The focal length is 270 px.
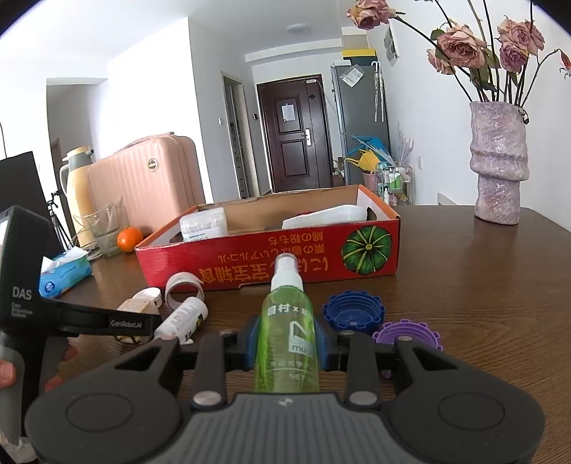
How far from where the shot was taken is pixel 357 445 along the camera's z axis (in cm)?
4.1

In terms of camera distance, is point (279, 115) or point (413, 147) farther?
point (279, 115)

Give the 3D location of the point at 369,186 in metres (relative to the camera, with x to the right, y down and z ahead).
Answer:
(0.856, -0.739, 2.585)

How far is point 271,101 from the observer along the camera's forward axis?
4.29 meters

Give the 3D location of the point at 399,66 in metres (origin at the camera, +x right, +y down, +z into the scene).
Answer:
(0.909, -1.549, 1.592)

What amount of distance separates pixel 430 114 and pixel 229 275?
62.39 inches

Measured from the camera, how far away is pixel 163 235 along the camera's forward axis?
0.39 metres

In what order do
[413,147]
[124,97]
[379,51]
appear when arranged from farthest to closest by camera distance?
1. [124,97]
2. [379,51]
3. [413,147]

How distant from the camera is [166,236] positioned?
39.2 cm

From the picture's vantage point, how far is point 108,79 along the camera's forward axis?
2382 millimetres

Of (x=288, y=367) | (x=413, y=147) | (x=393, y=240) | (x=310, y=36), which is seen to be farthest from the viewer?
(x=310, y=36)

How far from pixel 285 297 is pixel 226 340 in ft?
0.15

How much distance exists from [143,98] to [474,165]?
11.295 feet

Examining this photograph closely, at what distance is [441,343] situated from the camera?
0.19m

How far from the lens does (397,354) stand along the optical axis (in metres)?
0.08

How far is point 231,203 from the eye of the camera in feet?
1.69

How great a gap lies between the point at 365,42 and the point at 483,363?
4007 mm

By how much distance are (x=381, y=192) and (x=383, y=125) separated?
1.15m

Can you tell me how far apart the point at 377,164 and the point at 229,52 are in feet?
9.97

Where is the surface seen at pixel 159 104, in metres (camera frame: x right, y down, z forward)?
(-1.500, -1.805, 2.481)

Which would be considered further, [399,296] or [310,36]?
[310,36]

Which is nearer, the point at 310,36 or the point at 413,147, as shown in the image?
the point at 413,147

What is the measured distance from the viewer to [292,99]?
420.3 cm
